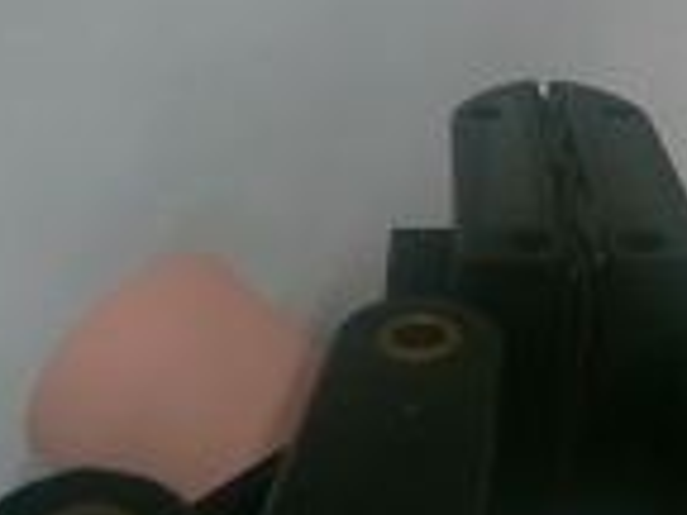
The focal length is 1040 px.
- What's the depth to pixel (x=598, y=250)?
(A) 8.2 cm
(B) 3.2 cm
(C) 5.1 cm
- A
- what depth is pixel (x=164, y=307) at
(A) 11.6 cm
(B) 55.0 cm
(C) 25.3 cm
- A
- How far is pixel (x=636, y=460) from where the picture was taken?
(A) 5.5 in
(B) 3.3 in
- B
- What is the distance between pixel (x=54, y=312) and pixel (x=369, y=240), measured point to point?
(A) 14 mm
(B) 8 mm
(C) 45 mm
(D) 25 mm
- C
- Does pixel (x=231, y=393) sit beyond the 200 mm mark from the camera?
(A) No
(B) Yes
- A
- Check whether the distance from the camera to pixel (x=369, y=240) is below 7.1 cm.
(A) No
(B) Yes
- A
